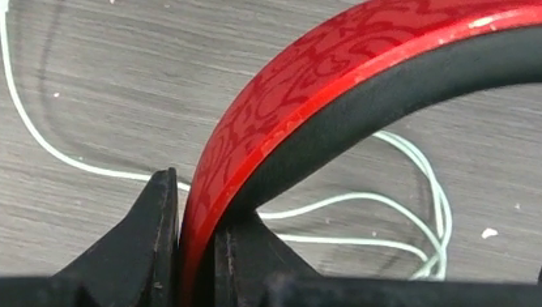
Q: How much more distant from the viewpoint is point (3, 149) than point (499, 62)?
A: 25.9 cm
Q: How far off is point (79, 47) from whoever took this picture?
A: 36.2 cm
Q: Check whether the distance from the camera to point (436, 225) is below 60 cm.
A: yes
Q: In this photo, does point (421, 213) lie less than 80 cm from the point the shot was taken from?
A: yes
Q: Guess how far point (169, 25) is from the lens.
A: 37.0 cm
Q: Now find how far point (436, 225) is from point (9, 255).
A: 29.8 cm
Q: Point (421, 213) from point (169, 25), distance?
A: 21.8 cm
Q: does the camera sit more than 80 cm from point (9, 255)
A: no
